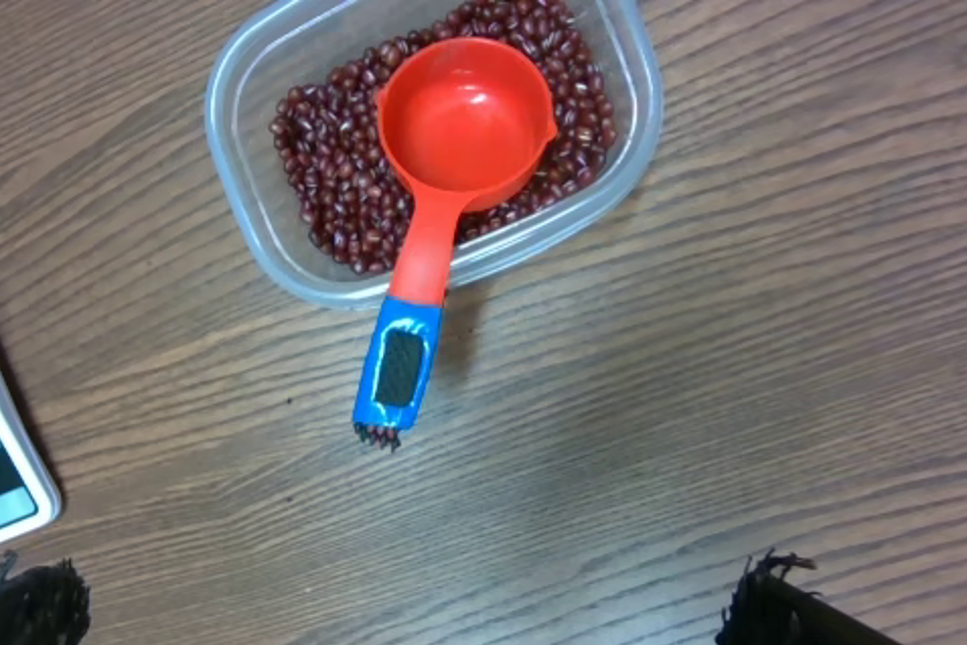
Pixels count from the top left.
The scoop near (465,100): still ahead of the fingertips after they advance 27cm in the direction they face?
No
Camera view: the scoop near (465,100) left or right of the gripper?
right
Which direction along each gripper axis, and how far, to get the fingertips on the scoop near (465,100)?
Right by 2.0cm, up by 5.7cm, forward by 21.5cm
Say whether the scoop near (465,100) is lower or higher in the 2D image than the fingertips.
Higher
